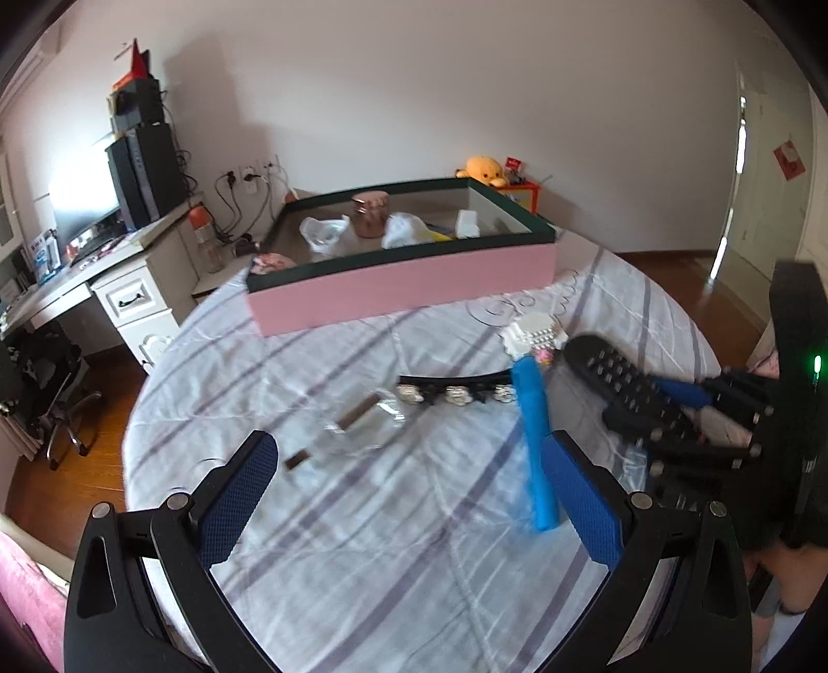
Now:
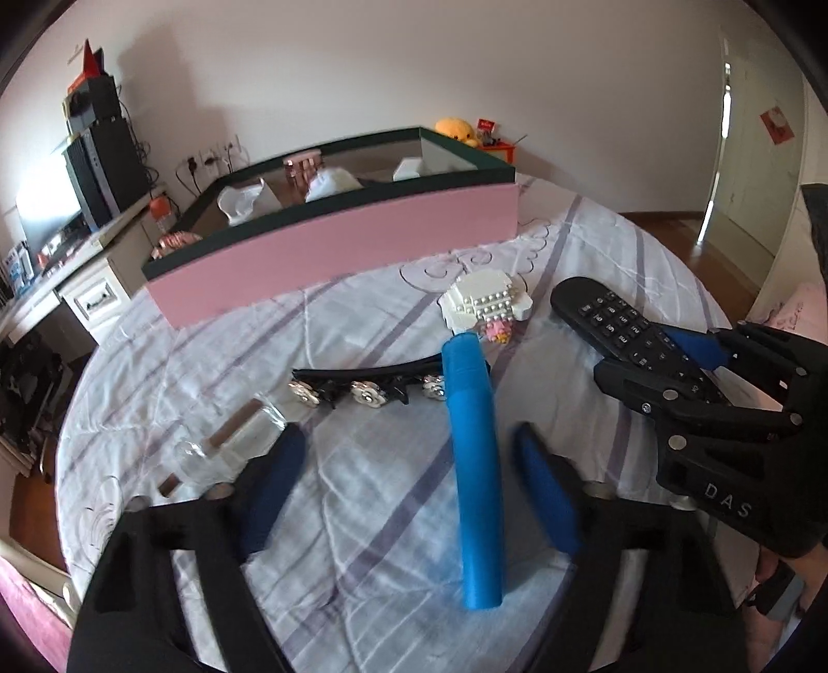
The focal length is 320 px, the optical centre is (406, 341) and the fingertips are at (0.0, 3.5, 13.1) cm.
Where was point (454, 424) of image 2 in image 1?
[525, 412]
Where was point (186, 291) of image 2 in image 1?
[282, 306]
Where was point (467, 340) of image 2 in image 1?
[529, 360]
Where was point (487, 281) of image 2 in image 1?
[538, 321]
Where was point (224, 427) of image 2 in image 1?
[351, 415]
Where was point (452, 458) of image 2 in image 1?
[519, 437]
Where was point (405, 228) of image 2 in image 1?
[472, 274]
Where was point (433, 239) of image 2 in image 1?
[490, 284]
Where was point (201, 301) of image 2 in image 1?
[295, 316]
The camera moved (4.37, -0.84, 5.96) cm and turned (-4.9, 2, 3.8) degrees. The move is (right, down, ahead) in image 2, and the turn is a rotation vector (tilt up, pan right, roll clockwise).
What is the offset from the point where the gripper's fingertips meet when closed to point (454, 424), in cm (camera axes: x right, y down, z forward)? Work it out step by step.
Same point in image 1: (525, 412)
Lens distortion: too large to triangulate
Depth ≈ 10.4 cm
Right of the camera = (x - centre x) × depth / focal length = (454 - 406) × 10.4 / 320 = 1.6 cm
Down from the camera = (y - centre y) × depth / focal length = (424 - 341) × 10.4 / 320 = 2.7 cm
Offset = (right, down, depth) - fingertips = (1.6, 2.7, 10.4) - (0.0, 3.5, 13.1) = (1.6, -0.8, -2.7) cm
Between the fingers? maybe
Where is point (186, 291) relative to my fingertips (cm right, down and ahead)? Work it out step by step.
Same point in image 1: (282, 306)
Lens distortion: too large to triangulate
Depth ≈ 18.4 cm
Right of the camera ≈ -15.5 cm
Down from the camera ≈ -3.5 cm
Offset = (right, down, depth) - fingertips = (-15.5, -3.5, 18.4) - (0.0, 3.5, 13.1) = (-15.5, -7.0, 5.3) cm
Between the fingers? no
